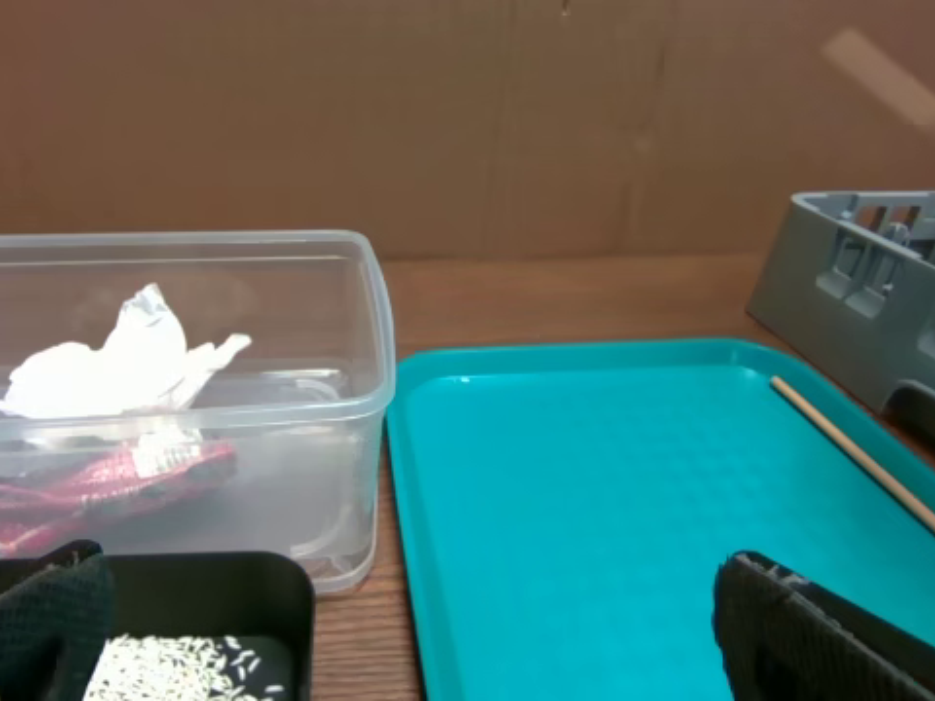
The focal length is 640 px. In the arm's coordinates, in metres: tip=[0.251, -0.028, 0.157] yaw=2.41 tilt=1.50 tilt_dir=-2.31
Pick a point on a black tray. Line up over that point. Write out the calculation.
Black tray: at (240, 594)
Spot straight below the gripper: below the picture
Error right in the picture ≈ -0.064 m
Error up in the picture ≈ 0.105 m
Picture right, in the arm's axes = (cos(yaw), sin(yaw)) = (cos(2.41), sin(2.41)) = (-0.744, 0.668)
Picture up, in the arm's axes = (-sin(yaw), cos(yaw)) = (-0.668, -0.744)
Move = error right × picture right + error up × picture up = -0.064 × (-0.744, 0.668) + 0.105 × (-0.668, -0.744) = (-0.023, -0.121) m
New position = tip + move = (0.251, -0.028) + (-0.023, -0.121) = (0.228, -0.149) m
Length of the move = √((-0.023)² + (-0.121)²) = 0.123 m
Lined up before the move (within 0.02 m)? 0.123 ≥ 0.02, so no
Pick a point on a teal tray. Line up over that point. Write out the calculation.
Teal tray: at (606, 464)
Spot straight below the gripper: below the picture
Error right in the picture ≈ 0.120 m
Error up in the picture ≈ 0.224 m
Picture right, in the arm's axes = (cos(yaw), sin(yaw)) = (cos(2.41), sin(2.41)) = (-0.744, 0.668)
Picture up, in the arm's axes = (-sin(yaw), cos(yaw)) = (-0.668, -0.744)
Move = error right × picture right + error up × picture up = 0.120 × (-0.744, 0.668) + 0.224 × (-0.668, -0.744) = (-0.239, -0.086) m
New position = tip + move = (0.251, -0.028) + (-0.239, -0.086) = (0.012, -0.114) m
Length of the move = √((-0.239)² + (-0.086)²) = 0.254 m
Lined up before the move (within 0.02 m)? 0.254 ≥ 0.02, so no
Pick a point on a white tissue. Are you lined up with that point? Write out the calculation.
White tissue: at (139, 376)
Spot straight below the gripper: below the picture
Error right in the picture ≈ -0.145 m
Error up in the picture ≈ 0.225 m
Picture right, in the arm's axes = (cos(yaw), sin(yaw)) = (cos(2.41), sin(2.41)) = (-0.744, 0.668)
Picture up, in the arm's axes = (-sin(yaw), cos(yaw)) = (-0.668, -0.744)
Move = error right × picture right + error up × picture up = -0.145 × (-0.744, 0.668) + 0.225 × (-0.668, -0.744) = (-0.042, -0.264) m
New position = tip + move = (0.251, -0.028) + (-0.042, -0.264) = (0.209, -0.292) m
Length of the move = √((-0.042)² + (-0.264)²) = 0.267 m
Lined up (within 0.02 m)? 0.267 ≥ 0.02, so no
